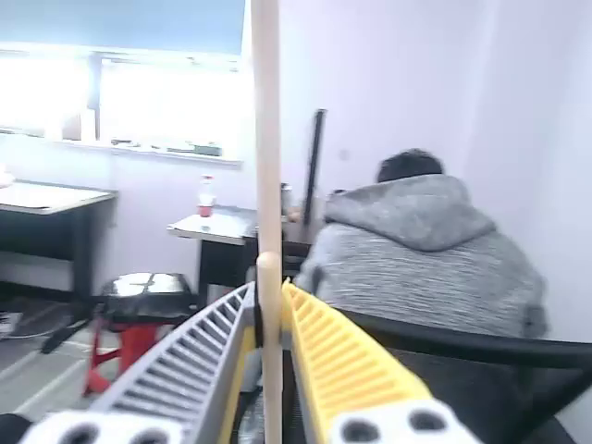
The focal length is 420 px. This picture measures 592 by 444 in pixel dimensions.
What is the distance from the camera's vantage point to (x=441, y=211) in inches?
32.00

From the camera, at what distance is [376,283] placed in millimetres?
749

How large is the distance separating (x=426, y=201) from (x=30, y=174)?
2.10m

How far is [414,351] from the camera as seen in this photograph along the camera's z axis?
0.53 meters

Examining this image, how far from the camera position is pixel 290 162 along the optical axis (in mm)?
2013

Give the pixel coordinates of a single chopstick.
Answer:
(267, 140)

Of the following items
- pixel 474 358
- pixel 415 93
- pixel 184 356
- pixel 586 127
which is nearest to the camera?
pixel 184 356

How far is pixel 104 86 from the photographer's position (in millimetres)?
2089

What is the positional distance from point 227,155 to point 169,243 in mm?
547

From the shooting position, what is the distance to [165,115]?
6.831ft

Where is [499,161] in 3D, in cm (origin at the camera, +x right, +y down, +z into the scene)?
(88.6, -23.2, 174.9)

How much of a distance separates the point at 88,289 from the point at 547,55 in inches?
90.30

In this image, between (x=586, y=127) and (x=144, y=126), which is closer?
(x=586, y=127)

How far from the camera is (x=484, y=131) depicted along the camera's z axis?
1.80m

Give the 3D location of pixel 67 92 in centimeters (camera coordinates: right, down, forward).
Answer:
(-109.6, -62.7, 210.8)

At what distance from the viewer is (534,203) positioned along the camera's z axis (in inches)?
63.40

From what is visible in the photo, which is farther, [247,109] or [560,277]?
[247,109]

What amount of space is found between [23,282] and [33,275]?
0.08m
